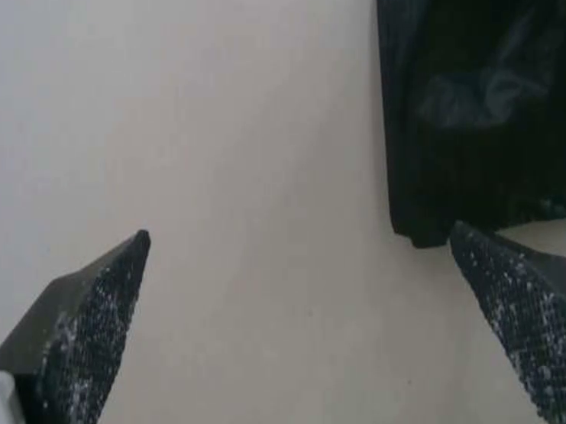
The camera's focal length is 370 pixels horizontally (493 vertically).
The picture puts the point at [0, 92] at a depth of 379mm.
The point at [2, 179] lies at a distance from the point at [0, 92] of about 74mm.
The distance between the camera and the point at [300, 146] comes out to 415mm.
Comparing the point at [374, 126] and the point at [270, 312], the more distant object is the point at [270, 312].
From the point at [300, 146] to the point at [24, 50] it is 298mm.
